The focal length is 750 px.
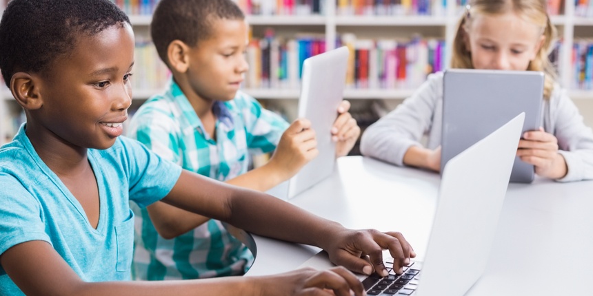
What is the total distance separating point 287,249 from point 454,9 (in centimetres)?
244

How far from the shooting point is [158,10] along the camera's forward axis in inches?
69.5

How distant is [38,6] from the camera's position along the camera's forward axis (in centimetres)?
102

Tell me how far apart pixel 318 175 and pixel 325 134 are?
3.5 inches

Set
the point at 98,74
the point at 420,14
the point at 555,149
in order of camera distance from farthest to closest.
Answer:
1. the point at 420,14
2. the point at 555,149
3. the point at 98,74

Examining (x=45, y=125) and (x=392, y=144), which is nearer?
(x=45, y=125)

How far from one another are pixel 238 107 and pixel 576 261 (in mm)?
923

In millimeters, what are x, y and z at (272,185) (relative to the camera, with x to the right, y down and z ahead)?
(-49, 75, 1486)

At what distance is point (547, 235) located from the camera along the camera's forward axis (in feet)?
4.04

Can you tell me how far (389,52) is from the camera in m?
3.40

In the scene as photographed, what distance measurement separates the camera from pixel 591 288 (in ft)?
3.32

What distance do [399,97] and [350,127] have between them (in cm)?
195

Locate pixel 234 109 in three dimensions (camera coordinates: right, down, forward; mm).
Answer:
(-148, -92, 1781)

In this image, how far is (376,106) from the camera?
3.60m

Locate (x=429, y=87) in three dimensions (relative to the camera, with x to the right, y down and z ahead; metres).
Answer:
(0.34, -0.15, 1.92)

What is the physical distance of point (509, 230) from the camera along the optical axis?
1.26 metres

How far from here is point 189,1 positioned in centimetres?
170

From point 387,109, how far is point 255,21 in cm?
79

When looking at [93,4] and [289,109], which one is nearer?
[93,4]

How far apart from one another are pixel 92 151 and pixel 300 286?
47 cm

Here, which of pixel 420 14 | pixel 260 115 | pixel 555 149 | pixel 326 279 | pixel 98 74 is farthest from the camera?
pixel 420 14

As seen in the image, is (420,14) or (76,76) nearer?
(76,76)

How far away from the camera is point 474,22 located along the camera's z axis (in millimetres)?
1813
